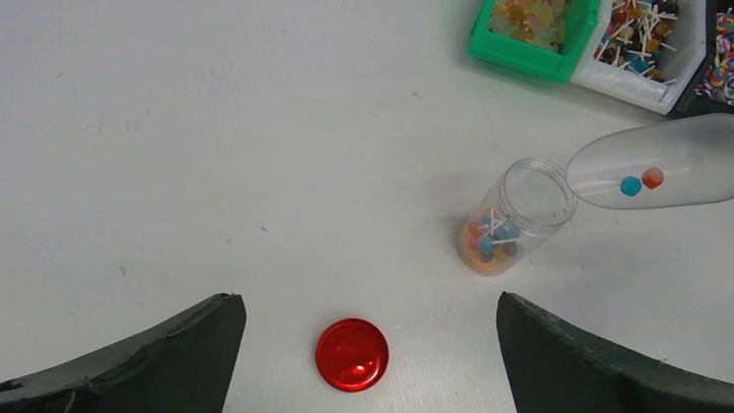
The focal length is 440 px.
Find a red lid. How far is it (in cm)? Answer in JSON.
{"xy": [352, 354], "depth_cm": 39.7}
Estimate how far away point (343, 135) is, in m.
0.485
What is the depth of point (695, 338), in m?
0.444
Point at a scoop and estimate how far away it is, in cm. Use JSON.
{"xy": [685, 162], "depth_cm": 29.4}
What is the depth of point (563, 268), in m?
0.456
